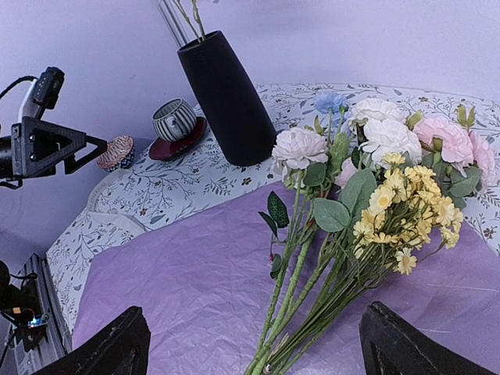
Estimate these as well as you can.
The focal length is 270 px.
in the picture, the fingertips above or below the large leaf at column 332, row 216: below
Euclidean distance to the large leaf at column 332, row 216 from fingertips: 0.170 m
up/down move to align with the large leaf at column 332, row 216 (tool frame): 0.043 m down
